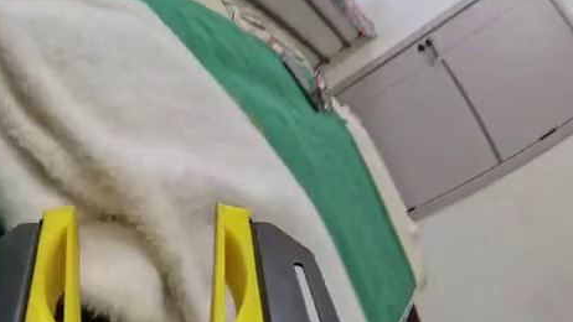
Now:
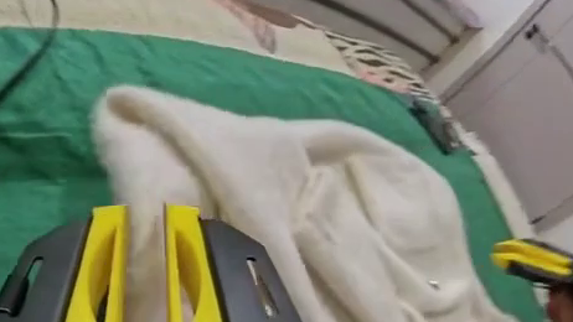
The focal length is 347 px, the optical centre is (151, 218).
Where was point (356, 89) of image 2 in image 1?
[231, 29]
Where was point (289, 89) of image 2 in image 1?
[162, 0]
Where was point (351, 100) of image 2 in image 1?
[224, 34]
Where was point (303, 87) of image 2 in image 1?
[177, 4]
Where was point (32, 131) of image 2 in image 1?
out of view
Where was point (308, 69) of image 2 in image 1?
out of view
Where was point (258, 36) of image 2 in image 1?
out of view
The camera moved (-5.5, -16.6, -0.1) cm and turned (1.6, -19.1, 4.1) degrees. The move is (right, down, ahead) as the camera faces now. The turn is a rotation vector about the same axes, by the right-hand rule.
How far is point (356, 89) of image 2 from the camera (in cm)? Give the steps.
Same point in image 1: (231, 29)
Lens distortion: too large to triangulate
Depth ~ 63.9 cm
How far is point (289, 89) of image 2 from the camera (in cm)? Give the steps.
Same point in image 1: (162, 0)
Lens distortion: too large to triangulate
Depth ~ 52.6 cm
